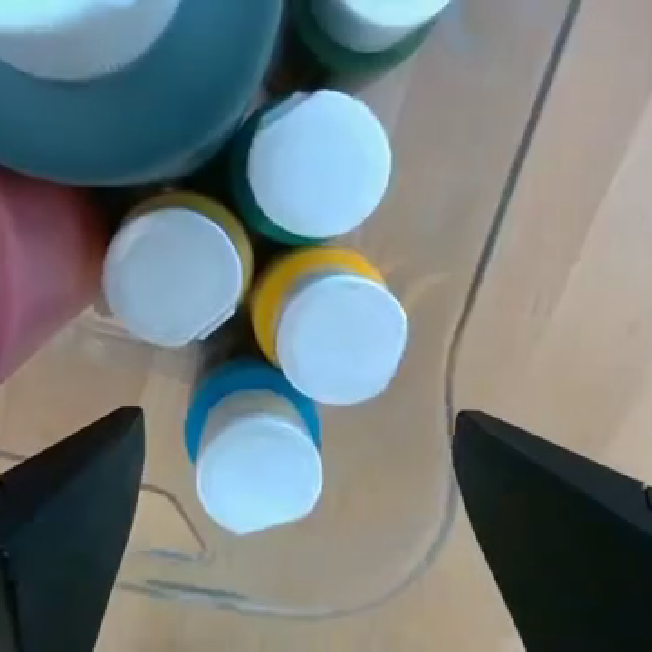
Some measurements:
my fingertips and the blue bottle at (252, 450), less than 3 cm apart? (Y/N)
Y

